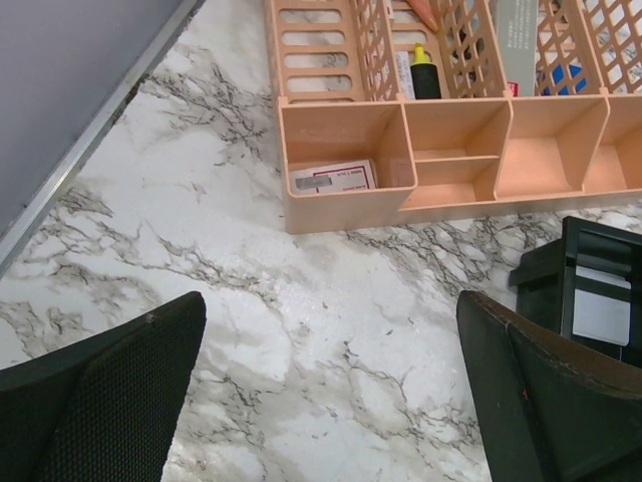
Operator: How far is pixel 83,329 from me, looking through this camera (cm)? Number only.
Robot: 32.3
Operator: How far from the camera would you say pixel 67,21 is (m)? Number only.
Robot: 0.320
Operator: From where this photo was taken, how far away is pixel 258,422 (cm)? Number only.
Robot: 31.7
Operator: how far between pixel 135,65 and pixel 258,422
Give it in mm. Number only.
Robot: 311
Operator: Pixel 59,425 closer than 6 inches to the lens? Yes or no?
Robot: yes
